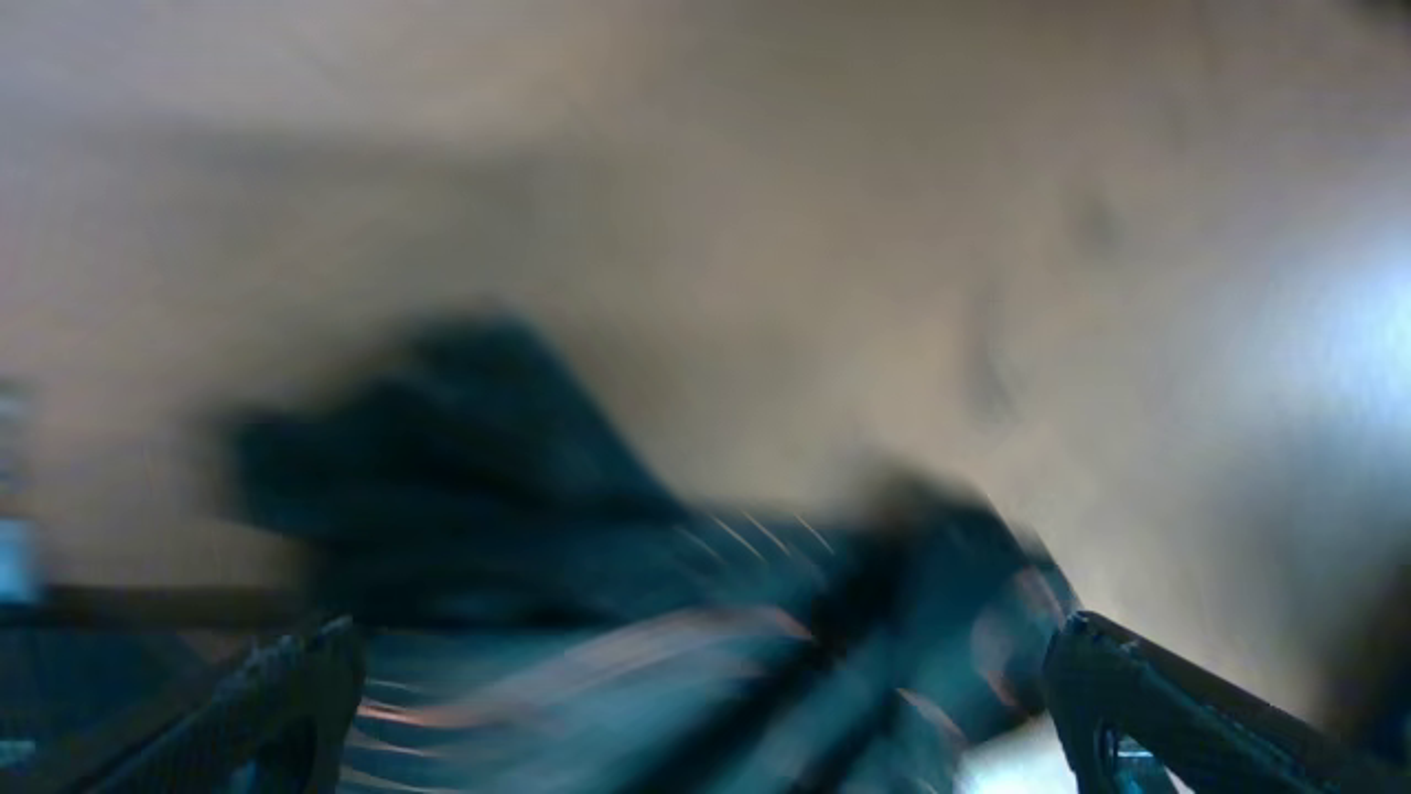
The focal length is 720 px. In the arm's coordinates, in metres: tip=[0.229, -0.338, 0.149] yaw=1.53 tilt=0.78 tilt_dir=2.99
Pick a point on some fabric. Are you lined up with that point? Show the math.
Fabric: pixel (633, 640)
Spot straight below the gripper: (655, 641)
Gap right in the image ≈ -0.007 m
Gap up in the image ≈ 0.000 m
Image right, in the arm's axes = (cos(yaw), sin(yaw)) = (cos(1.53), sin(1.53)) = (0.041, 0.999)
Image up, in the arm's axes = (-sin(yaw), cos(yaw)) = (-0.999, 0.041)
Move = gap right × image right + gap up × image up = -0.007 × (0.041, 0.999) + 0.000 × (-0.999, 0.041) = (0.000, -0.007) m
Target = tip + move = (0.229, -0.338) + (0.000, -0.007) = (0.229, -0.345) m
Length of the move = √(0.000² + (-0.007)²) = 0.007 m
Lined up (within 0.02 m)? 0.007 < 0.02, so yes
